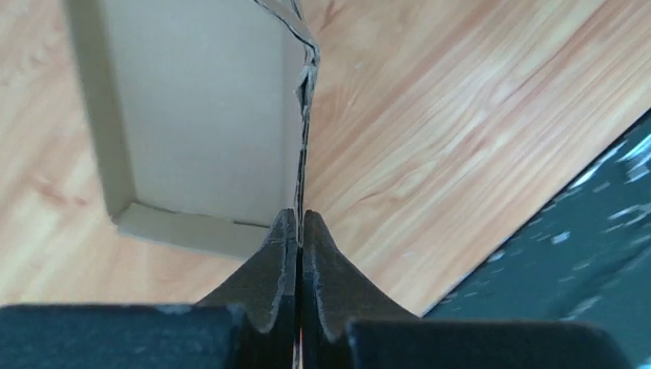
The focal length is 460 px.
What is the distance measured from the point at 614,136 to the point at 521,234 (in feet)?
0.290

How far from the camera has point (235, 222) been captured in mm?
357

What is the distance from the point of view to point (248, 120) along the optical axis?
32.2cm

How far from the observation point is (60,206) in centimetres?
38.3

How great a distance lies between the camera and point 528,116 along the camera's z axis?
313mm

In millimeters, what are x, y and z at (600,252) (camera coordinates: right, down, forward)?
(183, 45, 311)

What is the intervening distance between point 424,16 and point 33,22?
0.327m

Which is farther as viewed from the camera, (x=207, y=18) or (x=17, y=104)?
(x=17, y=104)

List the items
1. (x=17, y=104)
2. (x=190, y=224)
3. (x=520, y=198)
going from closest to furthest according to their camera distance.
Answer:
1. (x=520, y=198)
2. (x=190, y=224)
3. (x=17, y=104)

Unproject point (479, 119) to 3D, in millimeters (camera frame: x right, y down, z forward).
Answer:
(106, -46, 319)

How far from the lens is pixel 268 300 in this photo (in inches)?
3.04

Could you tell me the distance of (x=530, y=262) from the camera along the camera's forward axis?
0.320 m

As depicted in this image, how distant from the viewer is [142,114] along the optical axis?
0.334 meters

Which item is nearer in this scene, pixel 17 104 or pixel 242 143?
pixel 242 143

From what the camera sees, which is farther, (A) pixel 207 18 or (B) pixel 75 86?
(B) pixel 75 86

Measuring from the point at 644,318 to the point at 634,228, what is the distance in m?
0.059

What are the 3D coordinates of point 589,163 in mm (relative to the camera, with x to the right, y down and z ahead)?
(177, -14, 311)

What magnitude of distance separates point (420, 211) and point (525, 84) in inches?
4.43

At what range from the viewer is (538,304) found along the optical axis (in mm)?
321

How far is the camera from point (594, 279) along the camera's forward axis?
1.027 feet

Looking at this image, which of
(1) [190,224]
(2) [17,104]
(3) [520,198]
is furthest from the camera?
(2) [17,104]

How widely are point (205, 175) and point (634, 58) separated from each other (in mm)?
307

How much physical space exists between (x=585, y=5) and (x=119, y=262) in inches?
15.73
